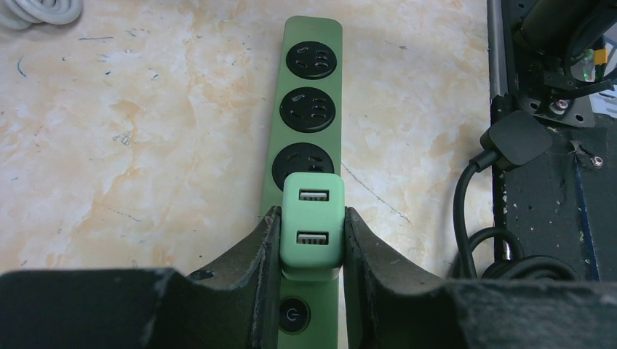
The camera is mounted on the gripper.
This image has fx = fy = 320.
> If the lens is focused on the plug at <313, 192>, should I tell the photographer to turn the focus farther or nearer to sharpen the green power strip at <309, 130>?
farther
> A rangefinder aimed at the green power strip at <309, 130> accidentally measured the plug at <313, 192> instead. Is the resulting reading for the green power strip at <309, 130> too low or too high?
too low
